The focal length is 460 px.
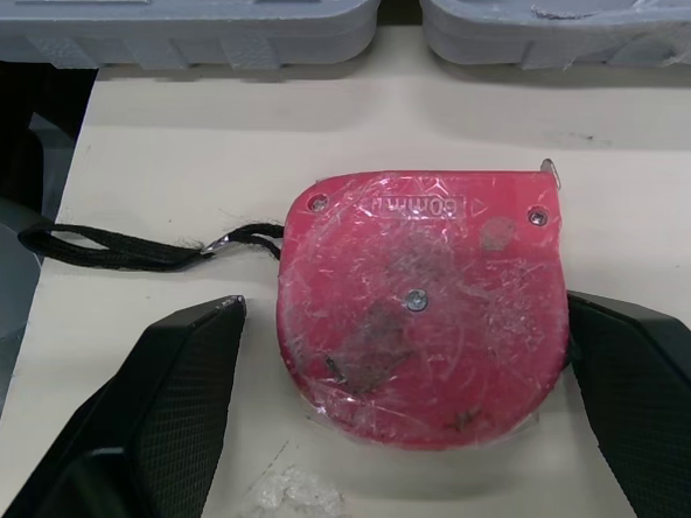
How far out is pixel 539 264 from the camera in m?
0.09

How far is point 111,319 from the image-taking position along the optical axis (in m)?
0.11

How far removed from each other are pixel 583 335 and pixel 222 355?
0.221ft

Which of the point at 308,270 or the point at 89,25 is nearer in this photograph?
the point at 308,270

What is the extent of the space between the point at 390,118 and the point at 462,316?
0.06 m

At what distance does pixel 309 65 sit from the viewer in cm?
12.7

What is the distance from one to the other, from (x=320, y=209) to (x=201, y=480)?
0.170 feet

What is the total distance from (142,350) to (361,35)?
89mm

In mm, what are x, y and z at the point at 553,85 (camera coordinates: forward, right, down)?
(120, 56, -46)

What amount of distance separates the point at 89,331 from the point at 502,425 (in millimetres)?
93

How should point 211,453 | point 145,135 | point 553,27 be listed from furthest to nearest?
point 145,135 > point 553,27 > point 211,453

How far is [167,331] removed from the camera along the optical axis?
7.3cm

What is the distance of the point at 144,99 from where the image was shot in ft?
0.43

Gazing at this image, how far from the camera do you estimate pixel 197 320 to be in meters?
0.08

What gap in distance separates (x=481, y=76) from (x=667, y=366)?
89 mm

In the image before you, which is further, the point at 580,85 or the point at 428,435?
the point at 580,85

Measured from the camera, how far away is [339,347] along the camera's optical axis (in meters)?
0.09

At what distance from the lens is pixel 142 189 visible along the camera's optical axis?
0.394 feet

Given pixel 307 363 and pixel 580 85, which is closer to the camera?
pixel 307 363

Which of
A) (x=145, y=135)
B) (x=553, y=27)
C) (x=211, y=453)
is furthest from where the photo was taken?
(x=145, y=135)

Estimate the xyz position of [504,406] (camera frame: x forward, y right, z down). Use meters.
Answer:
(0.080, 0.028, 0.026)

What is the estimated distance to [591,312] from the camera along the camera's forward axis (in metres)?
0.08

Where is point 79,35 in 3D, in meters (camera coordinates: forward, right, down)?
(0.115, -0.066, -0.055)
